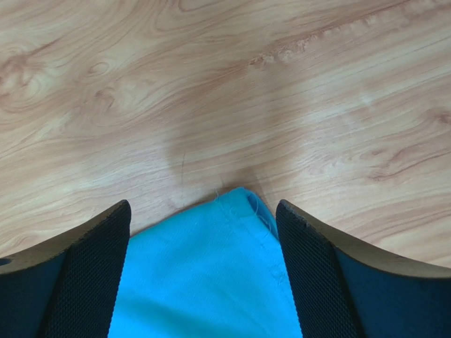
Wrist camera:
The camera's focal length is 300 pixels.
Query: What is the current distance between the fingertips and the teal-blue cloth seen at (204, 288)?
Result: 3.6 in.
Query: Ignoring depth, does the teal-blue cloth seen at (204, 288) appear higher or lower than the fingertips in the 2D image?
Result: Lower.
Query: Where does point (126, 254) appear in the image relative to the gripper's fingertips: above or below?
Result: Below.
